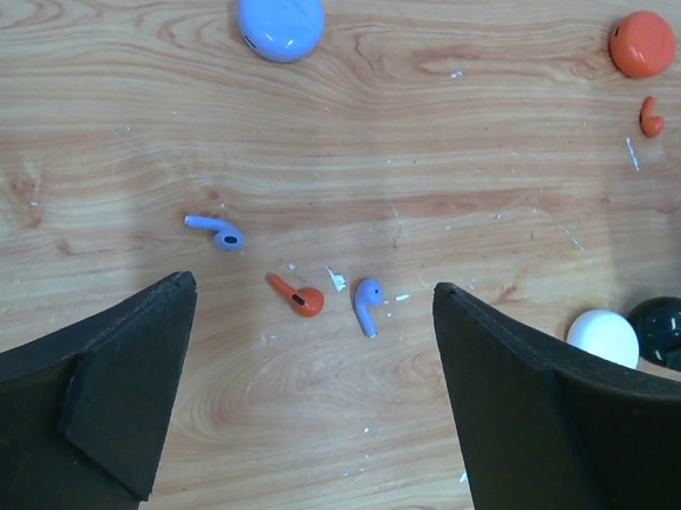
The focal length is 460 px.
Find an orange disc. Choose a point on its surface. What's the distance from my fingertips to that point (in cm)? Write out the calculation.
Where the fingertips would meet: at (310, 289), depth ≈ 14.9 cm
Orange disc: at (642, 41), depth ≈ 32.8 cm
Forward = object depth - fingertip depth = 32.8 - 14.9 = 17.9 cm
Right of the fingertips ≈ 24.0 cm
Down from the fingertips ≈ -15.7 cm
Distance = √(forward² + right² + down²) = √(17.9² + 24.0² + (-15.7)²) = 33.8 cm
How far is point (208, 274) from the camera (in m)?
0.245
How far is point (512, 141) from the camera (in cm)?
31.0
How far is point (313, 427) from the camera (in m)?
0.252
